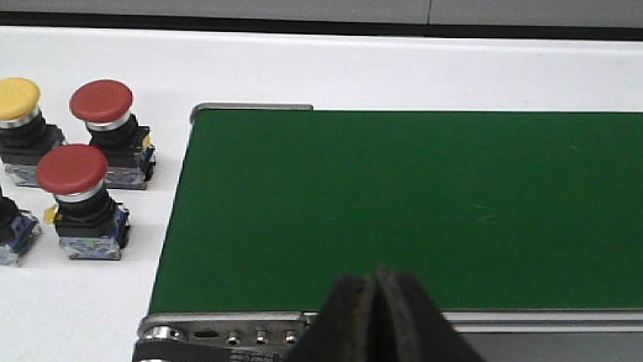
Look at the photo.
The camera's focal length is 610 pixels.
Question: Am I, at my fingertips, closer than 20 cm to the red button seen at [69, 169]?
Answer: No.

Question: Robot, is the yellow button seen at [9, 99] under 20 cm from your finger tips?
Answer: No.

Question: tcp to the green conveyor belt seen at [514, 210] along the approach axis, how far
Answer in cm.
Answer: 22.8 cm.

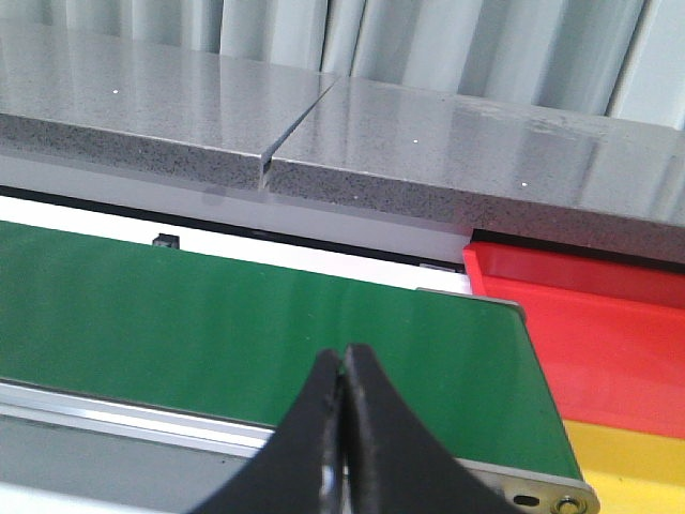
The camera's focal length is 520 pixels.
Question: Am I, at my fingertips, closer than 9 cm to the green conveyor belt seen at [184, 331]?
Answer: No.

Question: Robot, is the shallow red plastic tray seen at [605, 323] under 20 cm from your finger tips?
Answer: No.

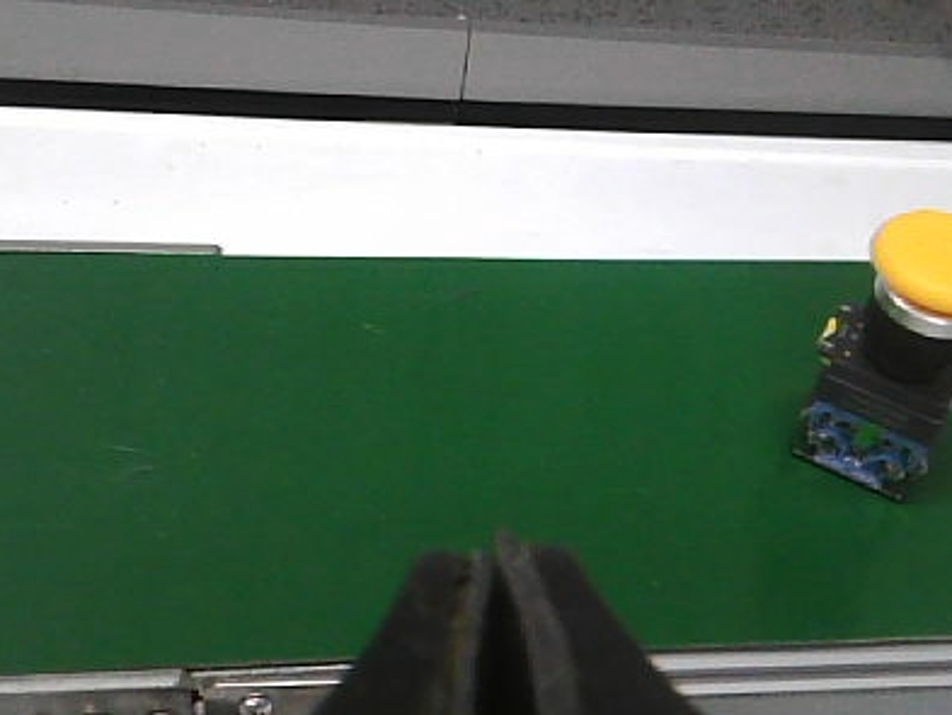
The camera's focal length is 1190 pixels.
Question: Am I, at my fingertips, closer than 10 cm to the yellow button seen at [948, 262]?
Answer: No.

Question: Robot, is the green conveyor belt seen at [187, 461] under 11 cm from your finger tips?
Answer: No.

